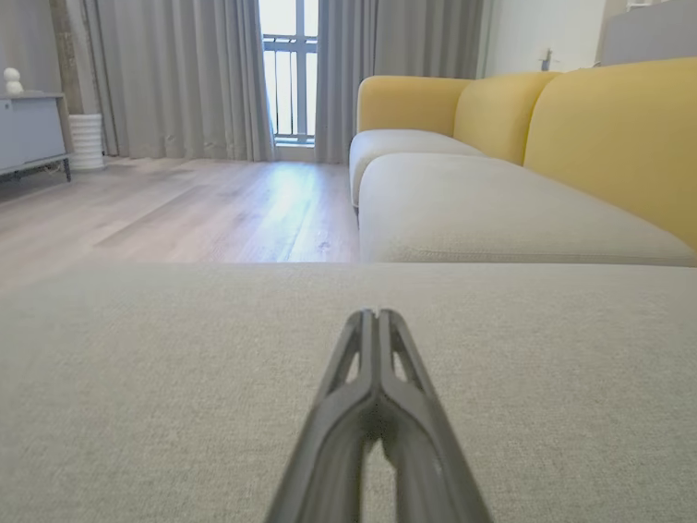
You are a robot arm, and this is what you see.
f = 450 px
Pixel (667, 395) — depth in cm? approx. 27 cm
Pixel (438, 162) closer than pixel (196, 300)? no
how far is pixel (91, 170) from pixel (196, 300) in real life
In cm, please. approx. 325 cm
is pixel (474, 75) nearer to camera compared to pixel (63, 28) no
